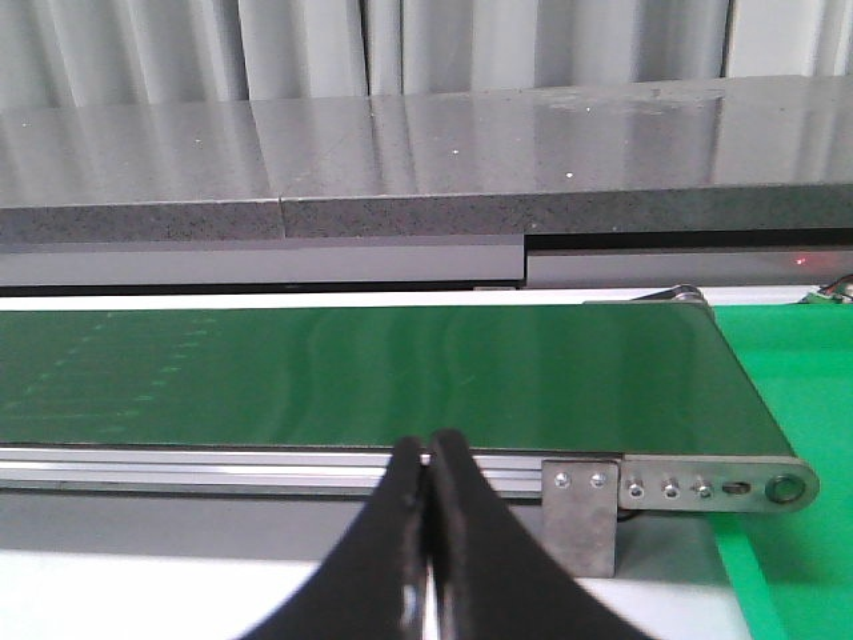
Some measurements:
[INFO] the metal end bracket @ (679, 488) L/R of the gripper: right
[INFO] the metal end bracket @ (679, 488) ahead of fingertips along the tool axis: 0.143 meters
